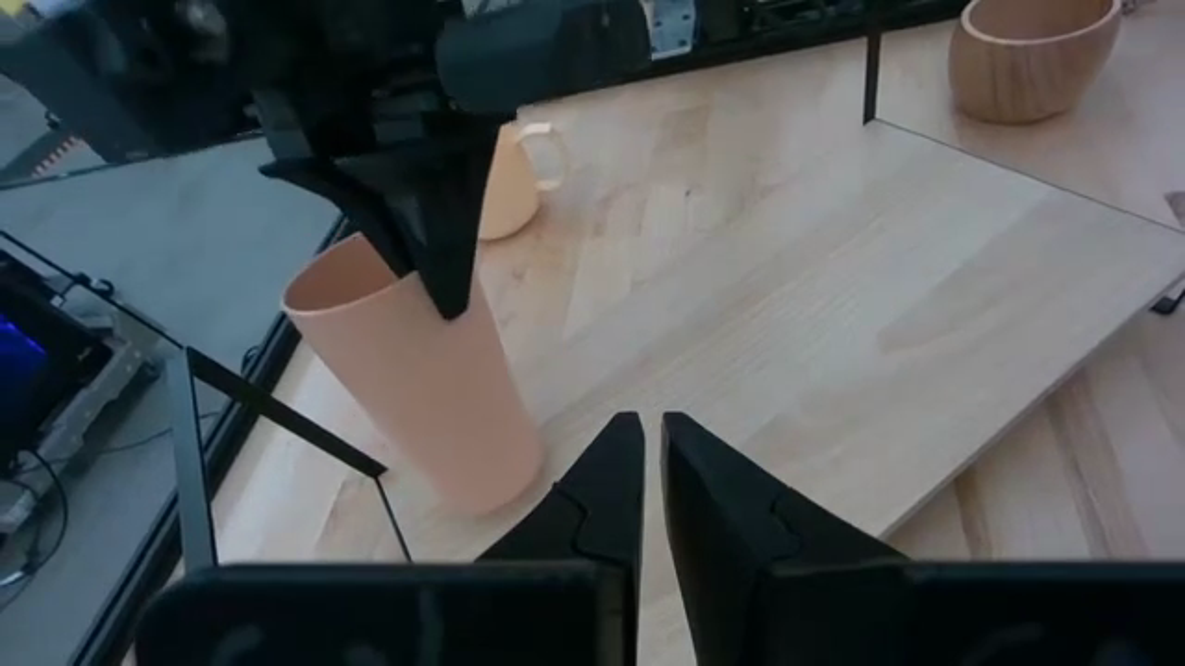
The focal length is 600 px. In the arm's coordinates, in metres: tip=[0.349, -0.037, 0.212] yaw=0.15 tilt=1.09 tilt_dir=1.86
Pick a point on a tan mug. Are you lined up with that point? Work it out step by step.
Tan mug: at (515, 185)
Where the gripper would land, going straight down: below the image
Error right in the image ≈ -0.125 m
Error up in the image ≈ 0.364 m
Image right, in the arm's axes = (cos(yaw), sin(yaw)) = (cos(0.15), sin(0.15)) = (0.989, 0.149)
Image up, in the arm's axes = (-sin(yaw), cos(yaw)) = (-0.149, 0.989)
Move = error right * image right + error up * image up = -0.125 * (0.989, 0.149) + 0.364 * (-0.149, 0.989) = (-0.178, 0.341) m
New position = tip + move = (0.349, -0.037) + (-0.178, 0.341) = (0.171, 0.304) m
Distance to move = sqrt((-0.178)^2 + 0.341^2) = 0.385 m
Lined up (within 0.02 m)? 0.385 >= 0.02, so no
